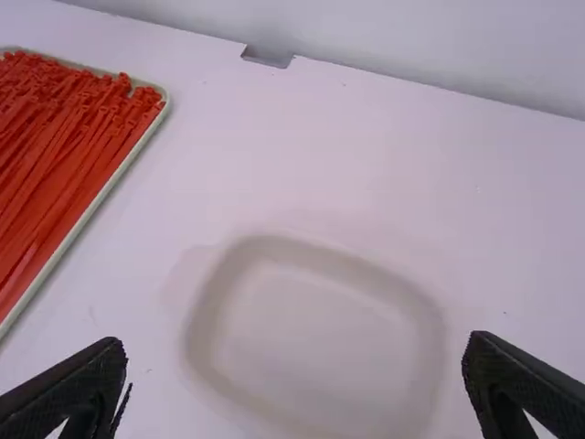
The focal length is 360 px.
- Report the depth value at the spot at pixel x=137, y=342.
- 28.9 centimetres
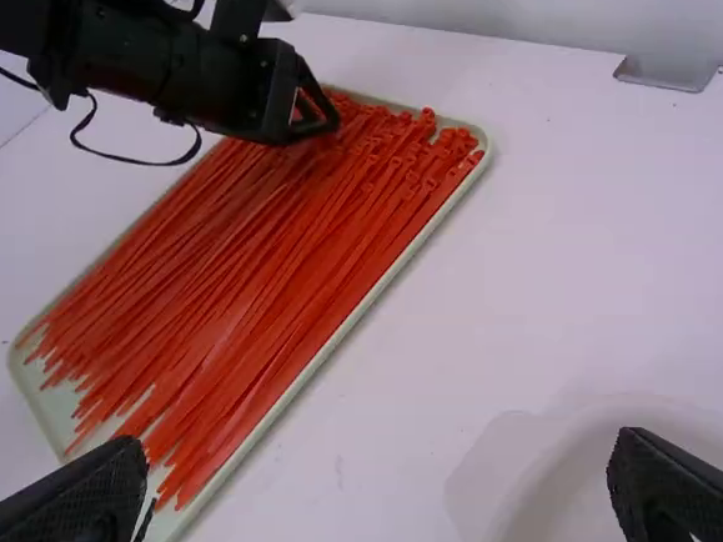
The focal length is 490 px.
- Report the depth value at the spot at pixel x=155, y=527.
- 29.0 centimetres
